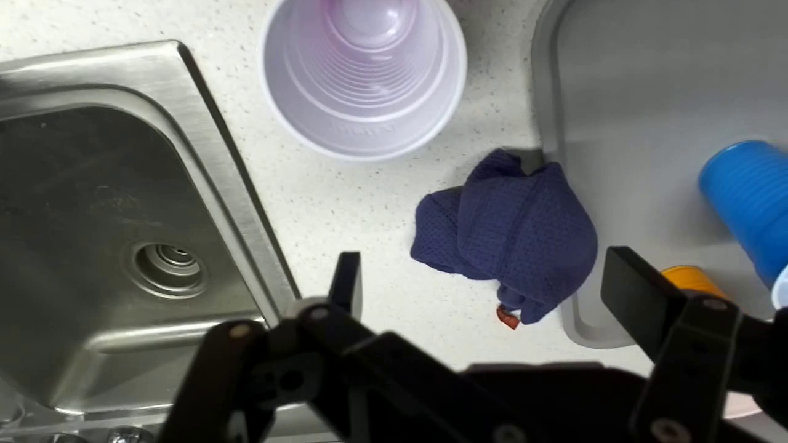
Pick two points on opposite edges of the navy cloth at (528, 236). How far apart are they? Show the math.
Real size ≈ 13.6 cm
Endpoints: (449, 189), (589, 272)
Size in pixels = √((589 - 449)² + (272 - 189)²) = 163 px
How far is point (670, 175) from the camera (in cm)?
37.9
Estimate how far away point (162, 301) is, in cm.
66.0
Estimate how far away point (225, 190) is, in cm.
37.7
